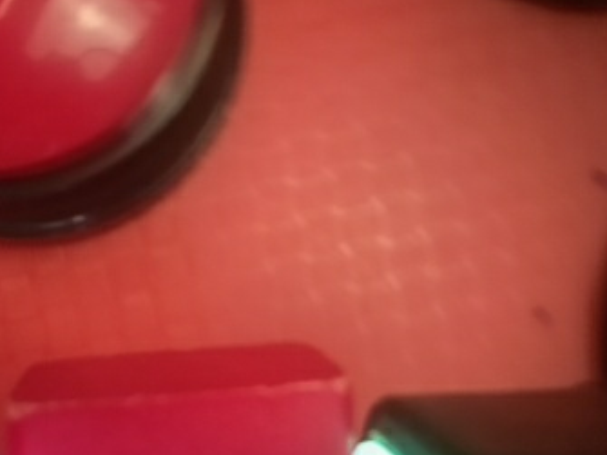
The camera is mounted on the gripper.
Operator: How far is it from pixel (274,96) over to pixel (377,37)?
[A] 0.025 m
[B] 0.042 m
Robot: [A]
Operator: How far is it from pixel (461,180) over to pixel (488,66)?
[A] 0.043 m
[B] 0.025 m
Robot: [B]
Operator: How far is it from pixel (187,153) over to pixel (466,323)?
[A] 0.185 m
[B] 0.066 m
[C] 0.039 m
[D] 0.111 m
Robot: [B]
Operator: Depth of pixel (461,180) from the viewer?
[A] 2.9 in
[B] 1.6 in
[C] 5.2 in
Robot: [C]
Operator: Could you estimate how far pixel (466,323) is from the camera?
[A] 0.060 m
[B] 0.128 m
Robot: [B]
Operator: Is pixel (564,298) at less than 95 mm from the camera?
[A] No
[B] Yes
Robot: [A]
